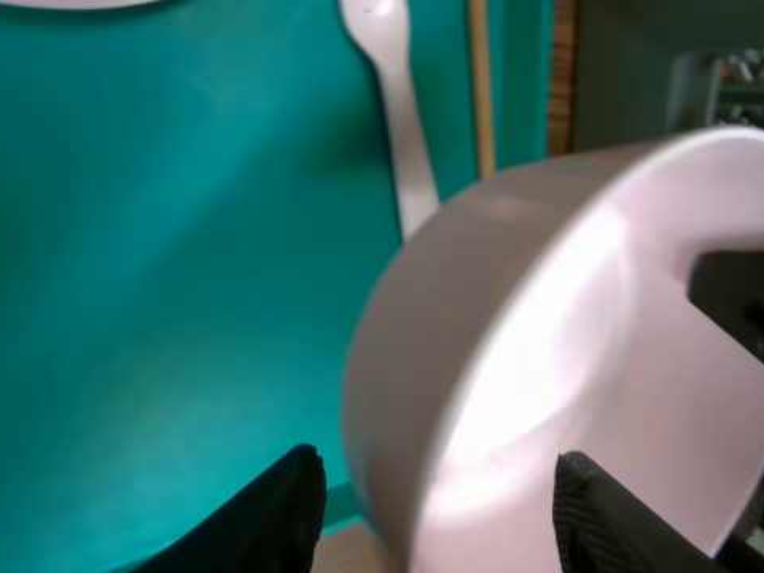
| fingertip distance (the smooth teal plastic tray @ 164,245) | 0.144 m |
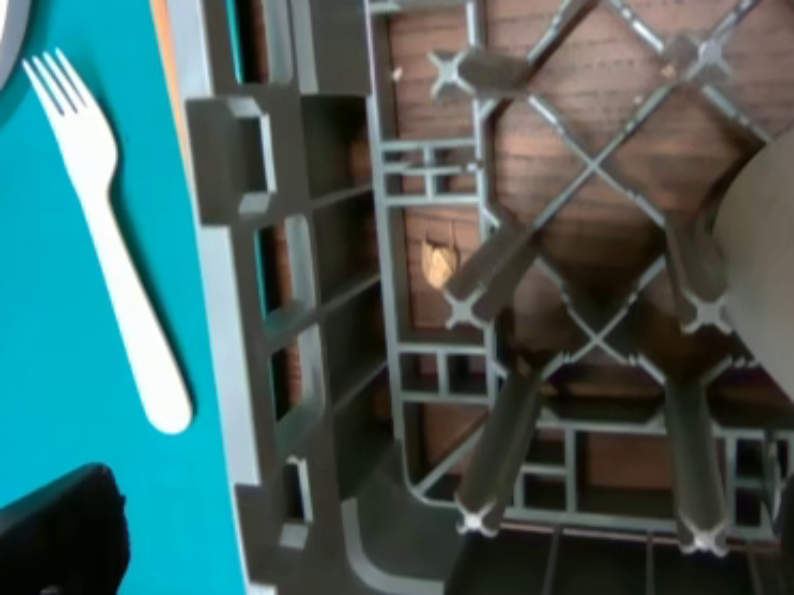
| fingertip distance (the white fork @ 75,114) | 0.248 m |
